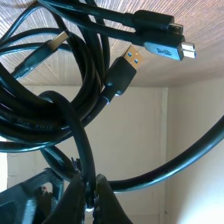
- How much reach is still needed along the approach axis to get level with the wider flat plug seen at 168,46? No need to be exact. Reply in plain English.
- Estimated 4 centimetres.
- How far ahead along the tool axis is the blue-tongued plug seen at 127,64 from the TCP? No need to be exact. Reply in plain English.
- 6 centimetres or so.
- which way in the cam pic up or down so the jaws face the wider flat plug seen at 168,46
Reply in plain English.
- Shift up, then it points at the wider flat plug seen at 168,46.
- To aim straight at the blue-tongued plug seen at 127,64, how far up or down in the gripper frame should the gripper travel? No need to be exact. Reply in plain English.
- Move 4 centimetres up.
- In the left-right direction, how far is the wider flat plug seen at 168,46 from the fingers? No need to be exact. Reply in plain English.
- 4 centimetres right, approximately.
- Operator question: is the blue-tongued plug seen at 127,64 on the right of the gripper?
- yep
